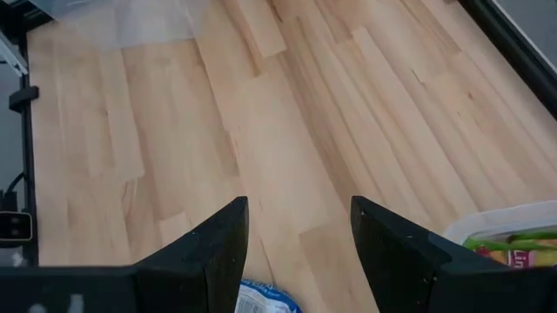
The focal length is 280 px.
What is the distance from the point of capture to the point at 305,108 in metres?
0.408

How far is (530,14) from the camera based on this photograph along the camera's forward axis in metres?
0.371

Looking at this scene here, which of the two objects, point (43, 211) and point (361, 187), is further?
point (43, 211)

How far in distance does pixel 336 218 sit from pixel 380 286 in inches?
10.98

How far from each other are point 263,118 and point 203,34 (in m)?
0.202

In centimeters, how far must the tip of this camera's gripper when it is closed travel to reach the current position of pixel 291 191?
26.9

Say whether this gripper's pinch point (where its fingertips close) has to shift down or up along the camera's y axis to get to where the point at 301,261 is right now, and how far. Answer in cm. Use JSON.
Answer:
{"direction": "down", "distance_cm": 10.9}

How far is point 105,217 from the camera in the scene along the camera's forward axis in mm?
419

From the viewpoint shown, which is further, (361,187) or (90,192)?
(90,192)

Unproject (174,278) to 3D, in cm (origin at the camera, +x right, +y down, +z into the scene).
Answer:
(-1.6, 1.9, 4.5)

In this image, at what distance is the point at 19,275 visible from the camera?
1.36 inches

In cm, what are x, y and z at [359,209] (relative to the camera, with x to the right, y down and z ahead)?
(2.9, 1.8, 9.7)

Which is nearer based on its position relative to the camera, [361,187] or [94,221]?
[361,187]

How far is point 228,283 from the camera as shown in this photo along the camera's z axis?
0.249ft

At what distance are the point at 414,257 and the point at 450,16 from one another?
46.4 centimetres

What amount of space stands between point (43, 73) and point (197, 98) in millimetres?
341

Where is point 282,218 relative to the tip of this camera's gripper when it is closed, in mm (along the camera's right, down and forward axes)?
(-3, 61, 260)

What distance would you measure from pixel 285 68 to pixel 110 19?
0.376m

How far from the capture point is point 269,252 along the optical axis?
359 millimetres

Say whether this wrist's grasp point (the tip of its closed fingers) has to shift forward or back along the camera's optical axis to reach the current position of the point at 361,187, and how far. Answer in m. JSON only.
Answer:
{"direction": "forward", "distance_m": 0.252}

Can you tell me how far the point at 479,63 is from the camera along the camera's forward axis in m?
0.377

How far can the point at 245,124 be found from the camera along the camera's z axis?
16.51 inches

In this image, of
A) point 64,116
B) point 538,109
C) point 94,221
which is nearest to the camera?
point 538,109

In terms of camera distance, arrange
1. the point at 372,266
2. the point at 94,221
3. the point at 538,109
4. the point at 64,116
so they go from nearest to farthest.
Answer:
the point at 372,266, the point at 538,109, the point at 94,221, the point at 64,116

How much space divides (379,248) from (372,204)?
1.7 cm

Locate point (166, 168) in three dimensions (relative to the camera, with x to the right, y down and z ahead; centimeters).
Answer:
(-16.5, 1.5, 42.3)

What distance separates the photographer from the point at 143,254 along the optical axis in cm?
39.0
